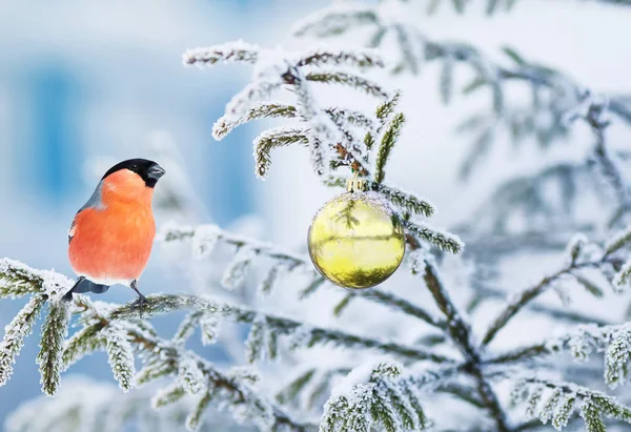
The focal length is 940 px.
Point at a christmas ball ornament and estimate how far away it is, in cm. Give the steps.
Pixel: (357, 239)
Edges: (355, 287), (357, 180)
Apparent size = √((357 - 355)² + (287 - 180)²) = 107 px
Actual size ≈ 7.3 cm
Depth = focal length · actual size / apparent size = 940 · 7.3 / 107 = 64.1 cm
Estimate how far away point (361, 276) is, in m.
0.64
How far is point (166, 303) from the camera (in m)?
0.71
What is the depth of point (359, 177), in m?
0.68
